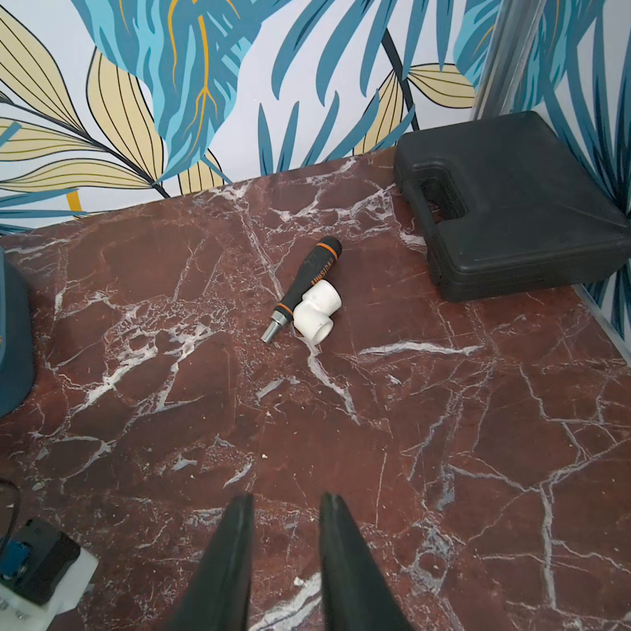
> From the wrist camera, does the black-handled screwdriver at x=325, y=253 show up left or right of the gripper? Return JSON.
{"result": "right"}
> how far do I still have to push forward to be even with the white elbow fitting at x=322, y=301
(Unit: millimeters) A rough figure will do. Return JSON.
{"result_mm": 303}
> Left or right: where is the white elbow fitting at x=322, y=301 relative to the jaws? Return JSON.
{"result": "right"}
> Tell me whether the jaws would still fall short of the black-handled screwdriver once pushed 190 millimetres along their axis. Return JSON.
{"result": true}
